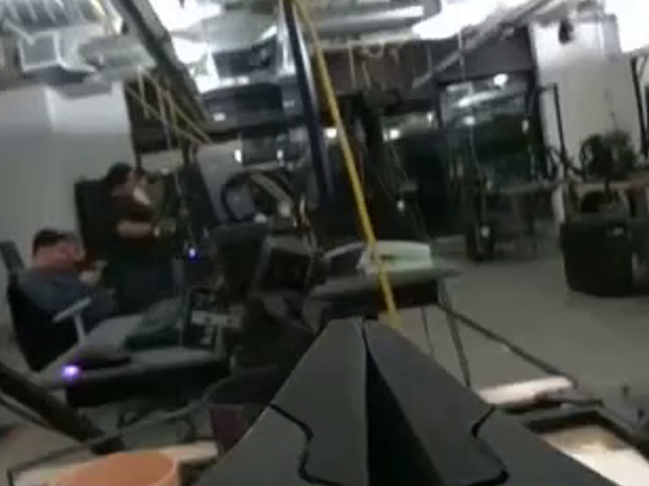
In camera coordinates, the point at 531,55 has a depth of 5740 millimeters.
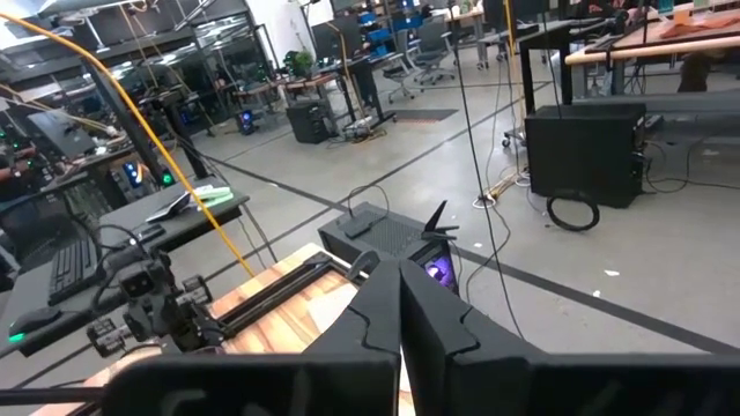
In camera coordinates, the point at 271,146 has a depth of 5811 millimeters.
